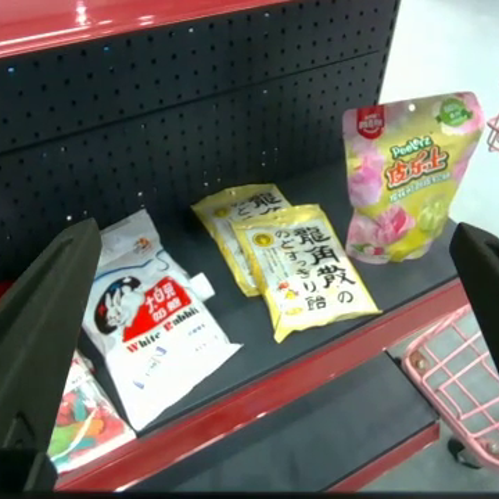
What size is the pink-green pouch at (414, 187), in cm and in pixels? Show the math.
Real size ≈ 20.0 cm
Endpoints: (412, 98), (417, 258)
Size in pixels = √((417 - 412)² + (258 - 98)²) = 160 px
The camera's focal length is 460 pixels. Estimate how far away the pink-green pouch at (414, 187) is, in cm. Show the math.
Distance from the camera = focal length · real size / size in pixels = 460 · 20.0 / 160 = 57.5 cm
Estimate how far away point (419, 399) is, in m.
0.863
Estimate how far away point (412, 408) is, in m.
0.853
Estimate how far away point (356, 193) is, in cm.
52.8
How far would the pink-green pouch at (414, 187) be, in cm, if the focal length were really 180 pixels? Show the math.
Distance from the camera = focal length · real size / size in pixels = 180 · 20.0 / 160 = 22.5 cm
